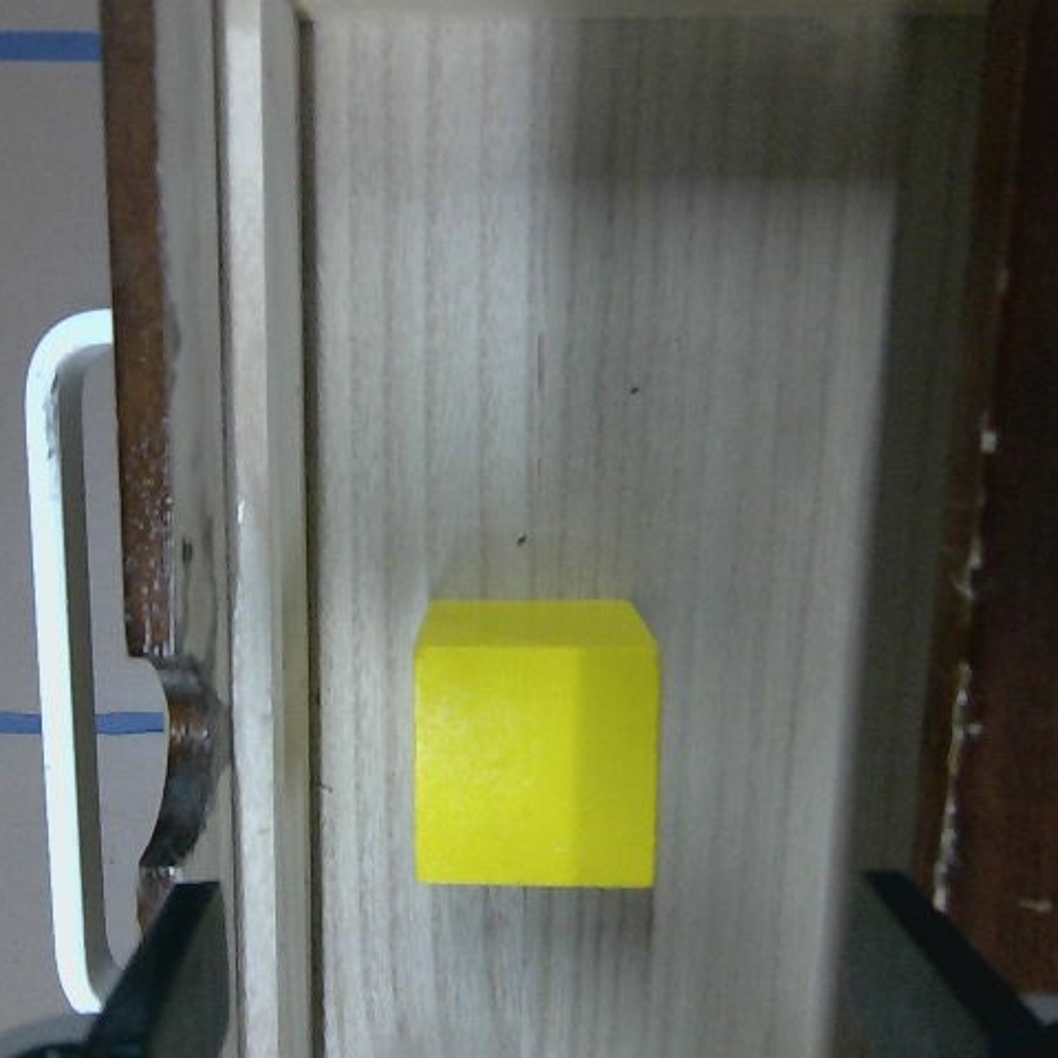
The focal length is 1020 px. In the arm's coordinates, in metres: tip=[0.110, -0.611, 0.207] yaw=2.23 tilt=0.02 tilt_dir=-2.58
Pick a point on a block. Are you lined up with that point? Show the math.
Block: pixel (536, 693)
Going straight down, the gripper lands at: (515, 802)
Error right in the picture ≈ 0.005 m
Error up in the picture ≈ 0.023 m
Picture right, in the arm's axes = (cos(yaw), sin(yaw)) = (cos(2.23), sin(2.23)) = (-0.612, 0.790)
Picture up, in the arm's axes = (-sin(yaw), cos(yaw)) = (-0.790, -0.612)
Move = error right * picture right + error up * picture up = 0.005 * (-0.612, 0.790) + 0.023 * (-0.790, -0.612) = (-0.021, -0.010) m
Target = tip + move = (0.110, -0.611) + (-0.021, -0.010) = (0.089, -0.621) m
Length of the move = sqrt((-0.021)^2 + (-0.010)^2) = 0.023 m
Lined up (within 0.02 m)? 0.023 >= 0.02, so no
